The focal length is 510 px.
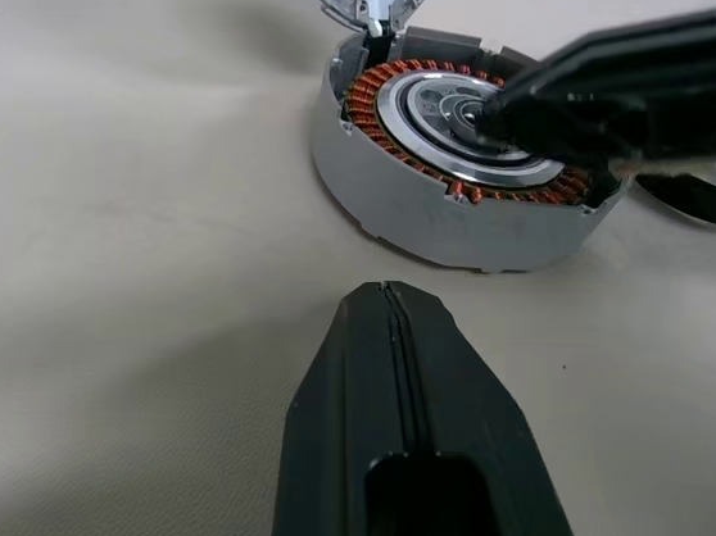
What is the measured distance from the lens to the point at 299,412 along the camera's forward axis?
0.220 ft

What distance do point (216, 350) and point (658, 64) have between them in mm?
105

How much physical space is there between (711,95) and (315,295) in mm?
90

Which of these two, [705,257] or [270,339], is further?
[705,257]

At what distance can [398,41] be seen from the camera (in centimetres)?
17.0

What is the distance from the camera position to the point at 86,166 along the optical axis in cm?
13.1

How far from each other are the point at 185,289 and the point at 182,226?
0.065 ft

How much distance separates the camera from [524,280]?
143 mm

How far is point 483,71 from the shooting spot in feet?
0.581

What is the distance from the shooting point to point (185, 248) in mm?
122

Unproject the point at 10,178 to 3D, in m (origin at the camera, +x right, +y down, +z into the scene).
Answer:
(-0.087, -0.022, 0.123)

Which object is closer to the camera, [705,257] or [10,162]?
[10,162]

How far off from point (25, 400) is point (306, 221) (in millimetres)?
76

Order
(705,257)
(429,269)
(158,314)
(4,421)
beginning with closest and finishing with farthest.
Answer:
(4,421) < (158,314) < (429,269) < (705,257)

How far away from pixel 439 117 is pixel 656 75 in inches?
2.36

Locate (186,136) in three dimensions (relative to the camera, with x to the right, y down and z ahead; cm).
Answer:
(-5.1, -3.9, 14.8)

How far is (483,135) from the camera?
0.411ft

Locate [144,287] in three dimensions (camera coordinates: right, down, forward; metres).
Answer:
(-0.048, 0.005, 0.113)

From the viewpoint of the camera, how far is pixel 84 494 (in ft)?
0.278

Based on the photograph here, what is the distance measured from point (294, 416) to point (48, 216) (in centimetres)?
9.0

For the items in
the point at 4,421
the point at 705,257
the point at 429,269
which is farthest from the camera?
the point at 705,257

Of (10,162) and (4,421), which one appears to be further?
(10,162)

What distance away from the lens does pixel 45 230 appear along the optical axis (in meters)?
0.116
